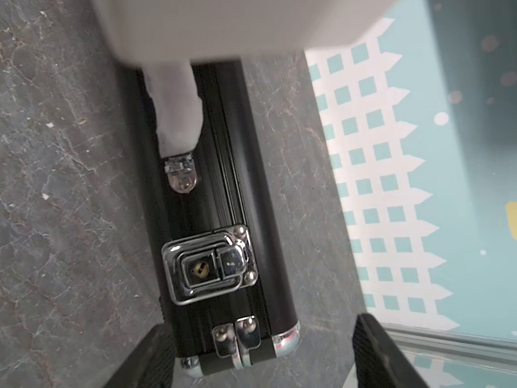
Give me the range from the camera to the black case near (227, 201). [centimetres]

14.7

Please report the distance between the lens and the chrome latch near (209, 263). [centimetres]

14.2

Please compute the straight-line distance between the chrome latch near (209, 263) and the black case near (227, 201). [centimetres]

2.8

